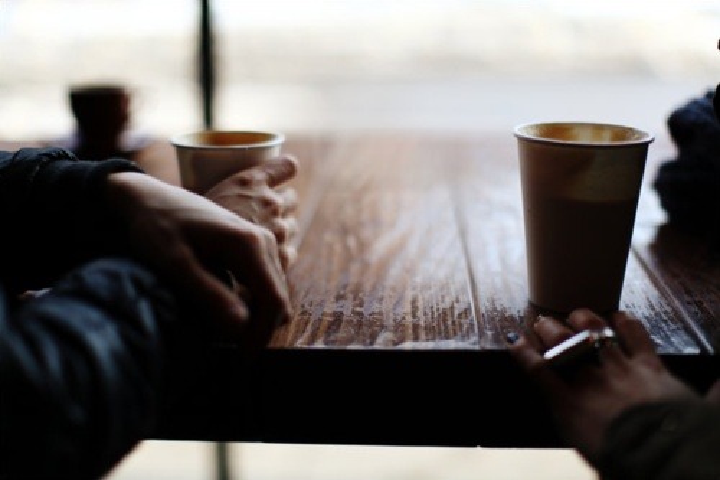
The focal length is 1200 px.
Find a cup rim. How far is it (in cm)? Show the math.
Pixel: (576, 143)
Edge pixels: (513, 131), (654, 137)
Size in pixels = sqrt((654 - 513)^2 + (137 - 131)^2) = 141 px
True size: about 9.4 cm
Distance from the camera = focal length * true size / size in pixels = 1200 * 9.4 / 141 = 80.0 cm
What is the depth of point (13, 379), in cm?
61.2
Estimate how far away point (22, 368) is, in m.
0.61
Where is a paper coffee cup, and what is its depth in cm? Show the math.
Pixel: (221, 154)
Edge pixels: (177, 165), (284, 140)
Size in pixels = sqrt((284 - 177)^2 + (165 - 140)^2) = 110 px
True size: about 8.1 cm
Distance from the camera = focal length * true size / size in pixels = 1200 * 8.1 / 110 = 88.4 cm
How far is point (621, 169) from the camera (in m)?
0.77
